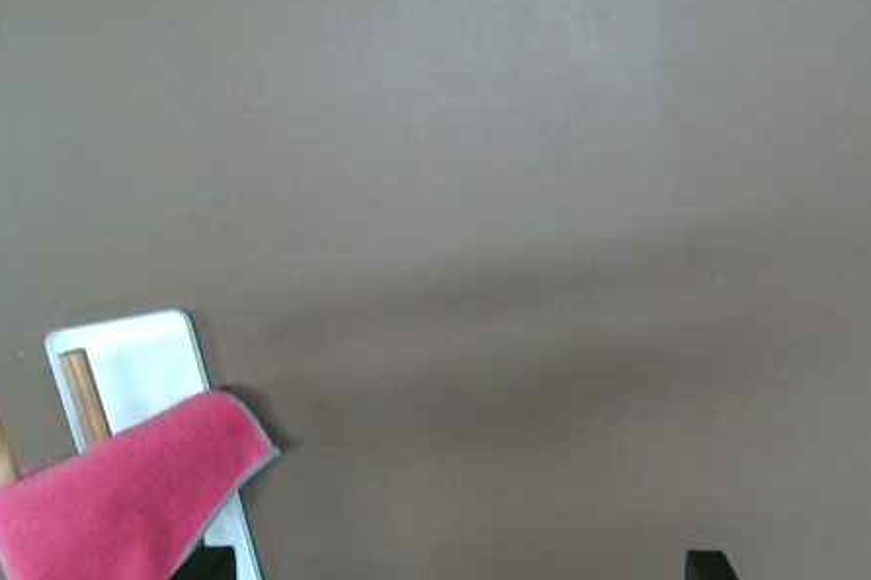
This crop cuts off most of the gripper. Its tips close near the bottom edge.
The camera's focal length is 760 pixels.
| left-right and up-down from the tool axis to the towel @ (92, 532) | Left: 23.8 centimetres, down: 11.1 centimetres. |
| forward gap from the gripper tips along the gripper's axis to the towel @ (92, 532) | 26.8 centimetres. |
